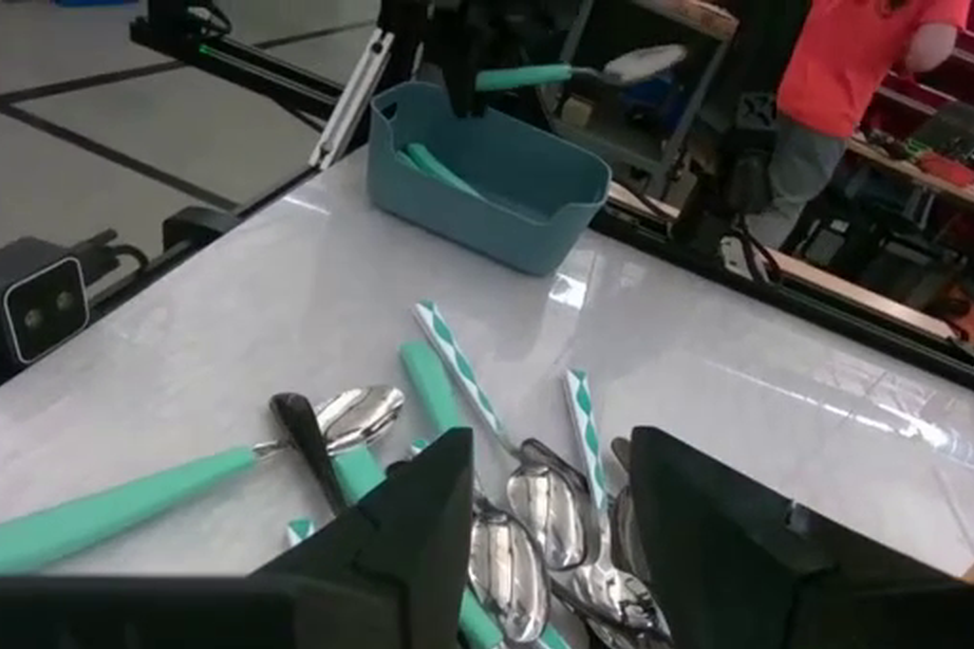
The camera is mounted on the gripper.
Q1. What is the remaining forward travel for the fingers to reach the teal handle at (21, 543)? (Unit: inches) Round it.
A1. About 3 in, forward only.

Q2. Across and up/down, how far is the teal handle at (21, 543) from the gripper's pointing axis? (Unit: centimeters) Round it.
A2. It's 18 cm to the left and 9 cm down in the gripper's frame.

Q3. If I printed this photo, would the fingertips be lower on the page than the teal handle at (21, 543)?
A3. No.

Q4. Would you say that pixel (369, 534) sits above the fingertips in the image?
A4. No.

